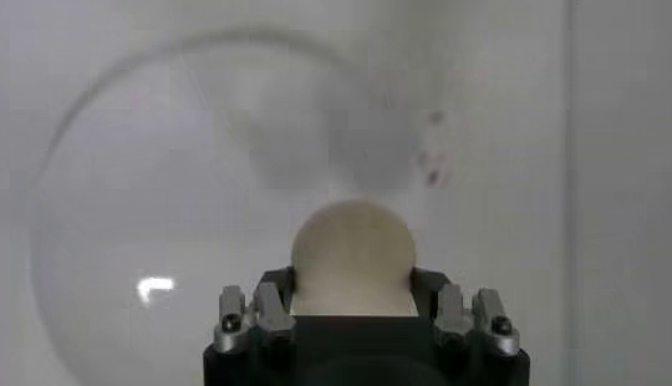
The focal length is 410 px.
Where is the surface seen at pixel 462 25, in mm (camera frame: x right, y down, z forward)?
(134, -177, 425)

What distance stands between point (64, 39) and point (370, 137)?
280mm

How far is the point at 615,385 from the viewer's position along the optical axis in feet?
1.304

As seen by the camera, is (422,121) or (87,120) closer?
(87,120)

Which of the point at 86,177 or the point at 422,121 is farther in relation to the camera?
the point at 422,121

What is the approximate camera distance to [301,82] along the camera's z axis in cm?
38.1

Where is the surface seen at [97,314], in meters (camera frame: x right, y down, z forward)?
(-0.198, 0.101, 0.338)

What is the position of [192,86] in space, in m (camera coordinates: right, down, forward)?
(-0.127, -0.094, 0.356)

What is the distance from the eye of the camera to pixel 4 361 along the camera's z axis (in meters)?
0.323

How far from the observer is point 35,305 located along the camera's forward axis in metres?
0.327

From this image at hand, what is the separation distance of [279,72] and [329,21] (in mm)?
72

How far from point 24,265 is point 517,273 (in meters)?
0.464

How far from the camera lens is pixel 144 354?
1.131 feet

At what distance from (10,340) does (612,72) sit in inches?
23.01

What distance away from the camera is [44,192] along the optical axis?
329mm

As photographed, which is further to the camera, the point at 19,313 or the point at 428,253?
the point at 428,253

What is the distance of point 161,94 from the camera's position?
0.350 metres

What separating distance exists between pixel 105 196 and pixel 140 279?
76 millimetres

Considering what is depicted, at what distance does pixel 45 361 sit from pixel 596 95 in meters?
0.549

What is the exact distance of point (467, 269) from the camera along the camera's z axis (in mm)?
428

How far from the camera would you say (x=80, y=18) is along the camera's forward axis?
13.28 inches
